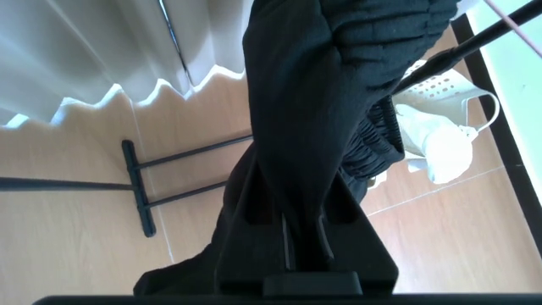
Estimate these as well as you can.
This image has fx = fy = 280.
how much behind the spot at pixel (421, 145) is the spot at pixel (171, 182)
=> It's 16.7 cm deeper.
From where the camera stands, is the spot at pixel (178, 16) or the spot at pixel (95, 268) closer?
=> The spot at pixel (178, 16), I think.
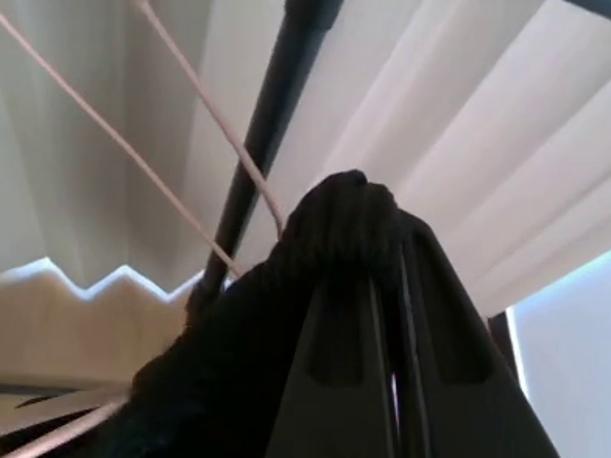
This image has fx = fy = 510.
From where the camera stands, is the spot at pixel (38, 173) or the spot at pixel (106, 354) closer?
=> The spot at pixel (38, 173), I think.
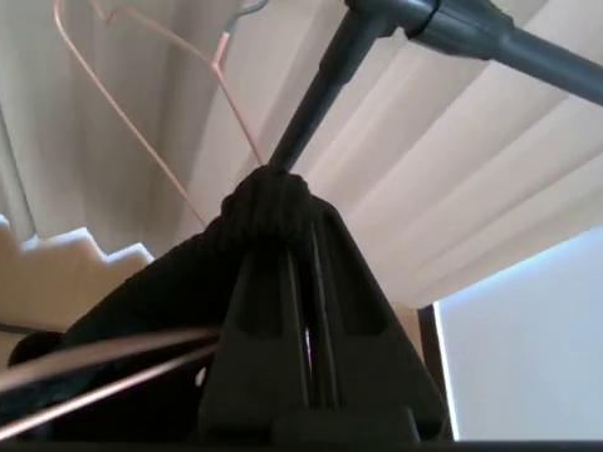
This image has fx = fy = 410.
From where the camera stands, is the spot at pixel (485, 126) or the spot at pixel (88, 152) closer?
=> The spot at pixel (485, 126), I think.
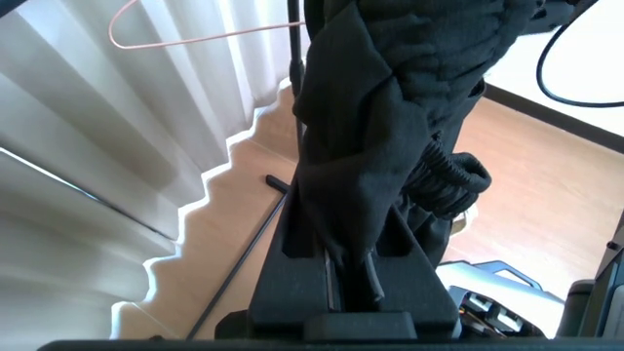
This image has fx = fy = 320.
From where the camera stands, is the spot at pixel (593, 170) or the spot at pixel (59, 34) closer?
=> The spot at pixel (59, 34), I think.
